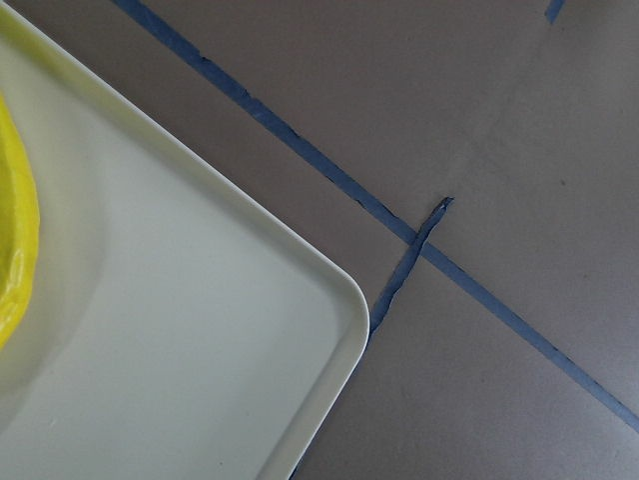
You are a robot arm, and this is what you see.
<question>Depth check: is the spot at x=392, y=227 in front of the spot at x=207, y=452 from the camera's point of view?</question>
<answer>No.</answer>
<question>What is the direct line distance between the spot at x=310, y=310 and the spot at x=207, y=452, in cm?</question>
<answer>8.9 centimeters.</answer>
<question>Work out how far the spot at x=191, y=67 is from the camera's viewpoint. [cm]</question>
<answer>24.4 centimeters.</answer>
